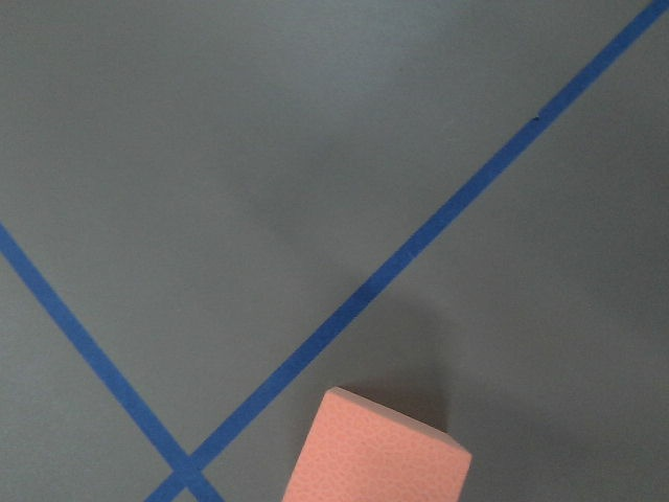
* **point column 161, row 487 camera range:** 9.5 in
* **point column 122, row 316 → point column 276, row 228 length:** 3.7 in
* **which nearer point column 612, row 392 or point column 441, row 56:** point column 612, row 392
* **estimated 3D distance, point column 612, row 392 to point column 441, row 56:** 7.9 in
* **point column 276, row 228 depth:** 10.5 in
